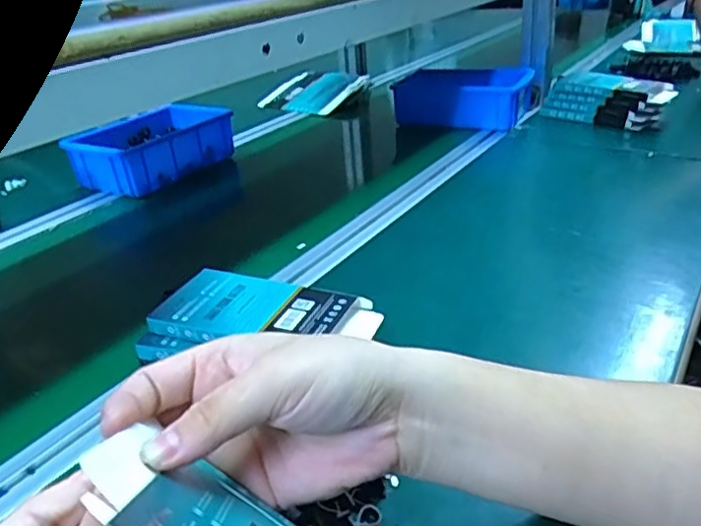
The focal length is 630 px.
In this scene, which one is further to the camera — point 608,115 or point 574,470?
point 608,115

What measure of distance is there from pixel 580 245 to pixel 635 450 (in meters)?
0.336

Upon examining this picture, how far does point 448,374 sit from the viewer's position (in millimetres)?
277

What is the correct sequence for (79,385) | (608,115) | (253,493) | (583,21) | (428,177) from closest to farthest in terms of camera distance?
(253,493) → (79,385) → (428,177) → (608,115) → (583,21)

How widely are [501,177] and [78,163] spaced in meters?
0.534

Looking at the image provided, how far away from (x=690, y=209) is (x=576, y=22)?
2.173 m

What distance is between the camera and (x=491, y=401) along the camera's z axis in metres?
0.281

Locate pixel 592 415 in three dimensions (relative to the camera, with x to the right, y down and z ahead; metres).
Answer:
(0.112, 0.071, 0.291)

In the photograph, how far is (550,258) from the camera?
572 mm

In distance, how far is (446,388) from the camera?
275 millimetres

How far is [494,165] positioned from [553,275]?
288 mm

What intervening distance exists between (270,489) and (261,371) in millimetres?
63

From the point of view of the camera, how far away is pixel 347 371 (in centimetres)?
25.4

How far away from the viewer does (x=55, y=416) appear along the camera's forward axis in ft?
1.417

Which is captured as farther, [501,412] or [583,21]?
[583,21]

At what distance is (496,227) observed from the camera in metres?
0.658

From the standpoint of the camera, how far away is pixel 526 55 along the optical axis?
104.3 centimetres

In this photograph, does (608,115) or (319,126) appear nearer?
(608,115)

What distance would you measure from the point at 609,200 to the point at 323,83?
2.125 feet

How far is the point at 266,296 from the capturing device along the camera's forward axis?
18.36 inches

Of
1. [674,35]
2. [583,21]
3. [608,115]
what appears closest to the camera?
[608,115]

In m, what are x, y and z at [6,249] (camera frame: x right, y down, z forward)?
(-0.376, -0.015, 0.686)

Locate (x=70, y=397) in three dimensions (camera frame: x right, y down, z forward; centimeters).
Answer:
(-20.1, 9.6, 45.0)
